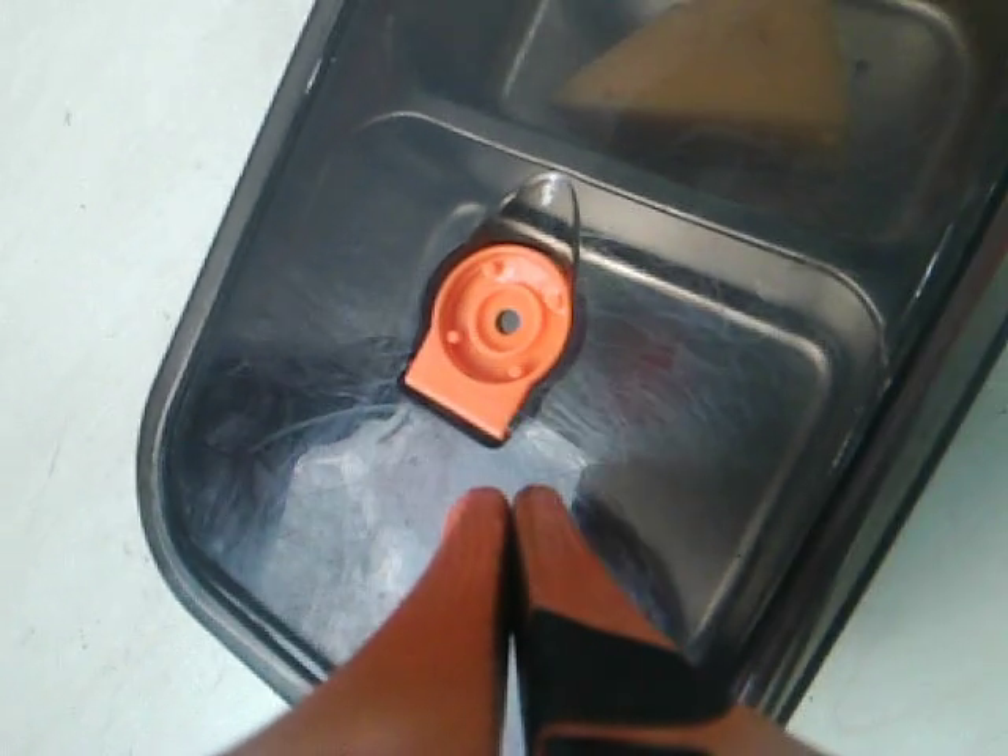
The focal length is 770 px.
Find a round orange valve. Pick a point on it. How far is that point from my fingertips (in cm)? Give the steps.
Where the fingertips would meet: at (512, 549), depth ~ 12.0 cm
Round orange valve: at (501, 315), depth ~ 15.7 cm
Forward = object depth - fingertip depth = 15.7 - 12.0 = 3.7 cm
Right of the fingertips ~ -0.2 cm
Down from the fingertips ~ -3.7 cm
Total distance = sqrt(forward**2 + right**2 + down**2) = sqrt(3.7**2 + (-0.2)**2 + (-3.7)**2) = 5.2 cm
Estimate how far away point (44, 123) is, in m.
0.305
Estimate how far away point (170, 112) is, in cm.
28.2
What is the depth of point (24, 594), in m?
0.282
